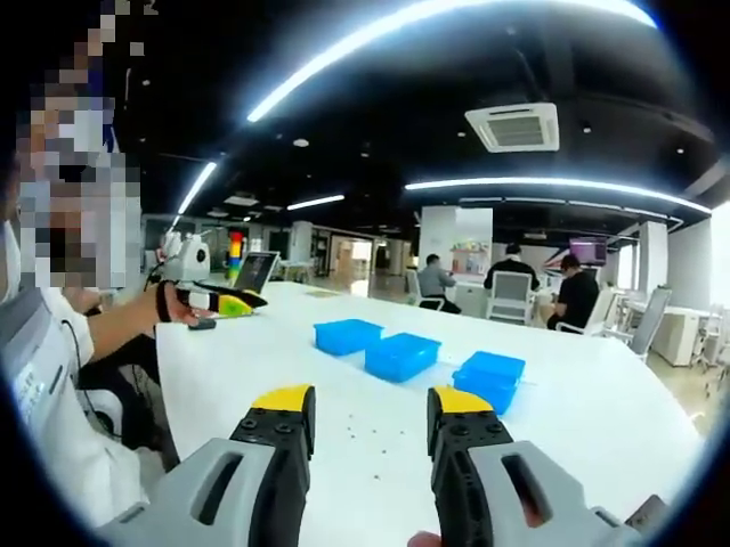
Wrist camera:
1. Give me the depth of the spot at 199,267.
about 0.3 meters
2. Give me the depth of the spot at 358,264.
about 4.8 meters
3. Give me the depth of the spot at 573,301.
about 1.5 meters
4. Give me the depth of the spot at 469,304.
about 3.1 meters
